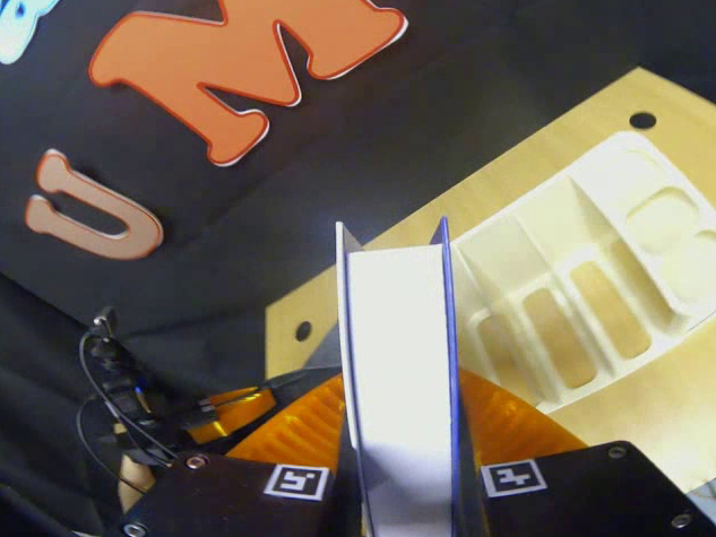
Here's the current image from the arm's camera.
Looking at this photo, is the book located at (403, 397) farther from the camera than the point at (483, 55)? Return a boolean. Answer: False
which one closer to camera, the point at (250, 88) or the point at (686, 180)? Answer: point at (686, 180)
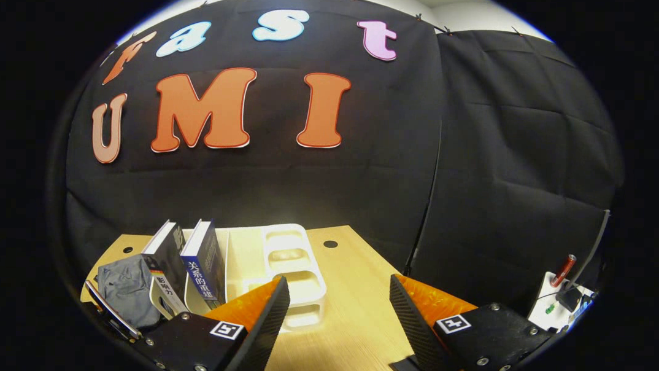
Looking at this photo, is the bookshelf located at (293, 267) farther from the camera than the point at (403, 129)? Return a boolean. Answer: False
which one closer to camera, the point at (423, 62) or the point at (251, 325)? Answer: point at (251, 325)
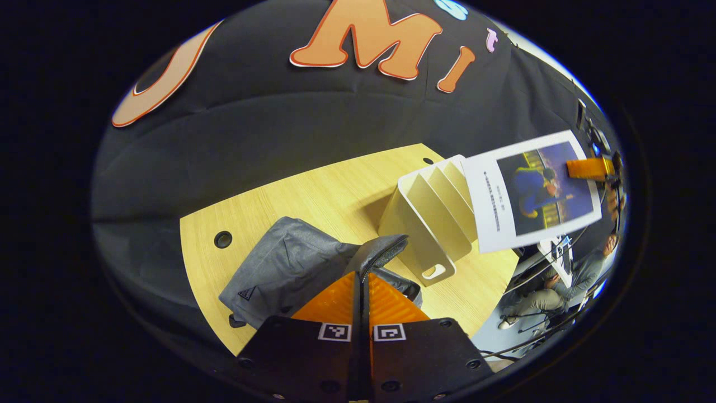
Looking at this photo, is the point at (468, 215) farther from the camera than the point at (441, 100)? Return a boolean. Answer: False
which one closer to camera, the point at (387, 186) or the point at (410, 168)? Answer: point at (387, 186)
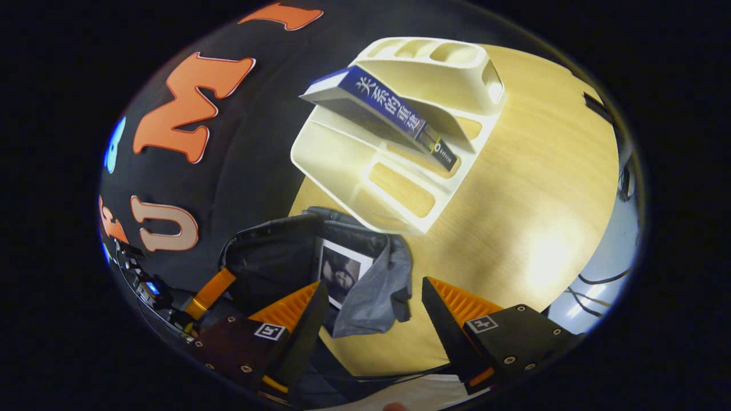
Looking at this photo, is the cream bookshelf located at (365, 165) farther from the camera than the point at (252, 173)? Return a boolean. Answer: False
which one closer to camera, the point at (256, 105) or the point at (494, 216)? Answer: point at (494, 216)
